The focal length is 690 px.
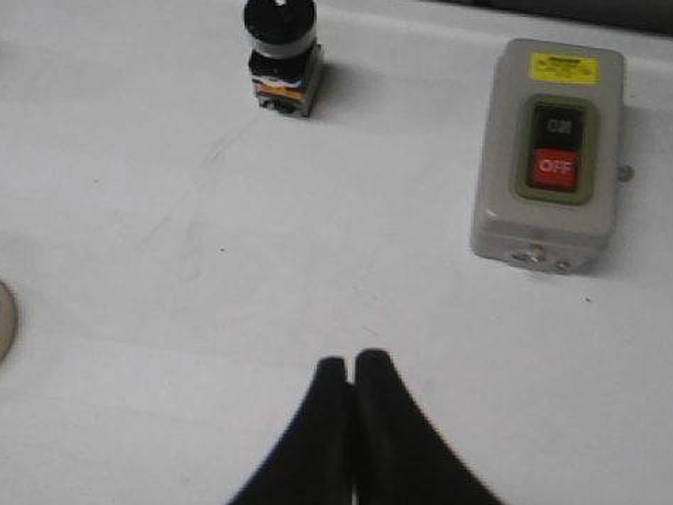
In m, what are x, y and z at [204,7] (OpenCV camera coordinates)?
(-0.077, -0.143, 0.404)

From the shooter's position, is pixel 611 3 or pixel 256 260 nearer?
pixel 256 260

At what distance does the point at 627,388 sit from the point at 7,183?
32.3 cm

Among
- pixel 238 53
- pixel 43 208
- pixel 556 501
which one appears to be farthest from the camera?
pixel 238 53

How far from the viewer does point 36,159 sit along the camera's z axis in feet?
1.22

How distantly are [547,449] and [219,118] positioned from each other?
9.22 inches

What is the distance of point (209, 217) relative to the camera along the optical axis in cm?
35.8

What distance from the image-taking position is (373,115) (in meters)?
0.38

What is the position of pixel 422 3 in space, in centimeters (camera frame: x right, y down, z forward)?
(5.0, -14.6, 40.2)

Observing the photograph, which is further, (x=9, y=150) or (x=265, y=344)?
(x=9, y=150)

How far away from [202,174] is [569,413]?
21.5 cm

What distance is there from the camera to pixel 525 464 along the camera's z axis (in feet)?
1.03

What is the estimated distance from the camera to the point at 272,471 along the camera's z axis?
7.9 cm

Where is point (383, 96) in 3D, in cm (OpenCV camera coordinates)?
(2.6, -8.6, 38.1)

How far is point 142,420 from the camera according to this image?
323mm

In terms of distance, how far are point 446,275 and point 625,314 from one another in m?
0.09

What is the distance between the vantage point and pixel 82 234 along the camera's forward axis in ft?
1.17

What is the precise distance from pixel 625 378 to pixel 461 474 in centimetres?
27.5

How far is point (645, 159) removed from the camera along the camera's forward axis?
0.36 m

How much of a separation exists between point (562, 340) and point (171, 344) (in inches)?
7.28

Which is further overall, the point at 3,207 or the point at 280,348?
the point at 3,207

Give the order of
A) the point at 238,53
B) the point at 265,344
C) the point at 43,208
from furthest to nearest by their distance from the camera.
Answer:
the point at 238,53
the point at 43,208
the point at 265,344

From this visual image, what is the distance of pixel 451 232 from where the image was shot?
353 mm
